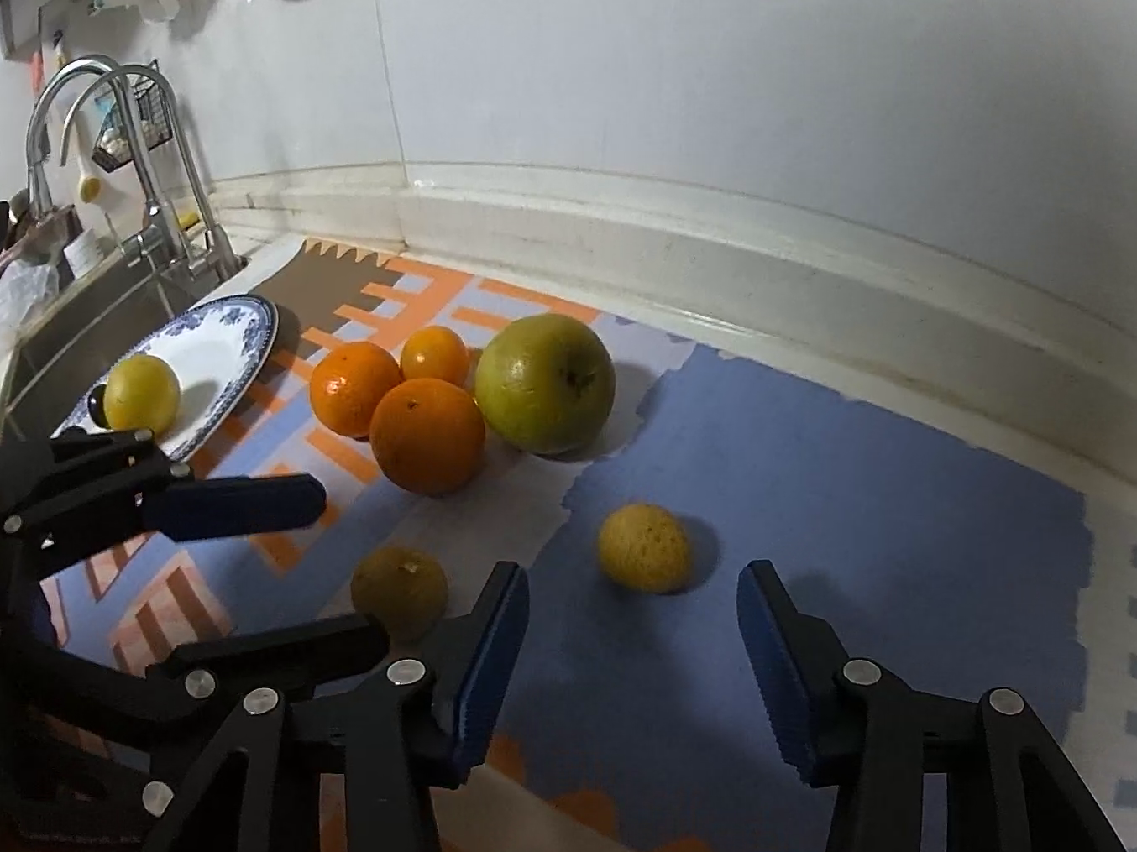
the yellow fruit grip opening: 27 mm
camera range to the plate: 234 mm
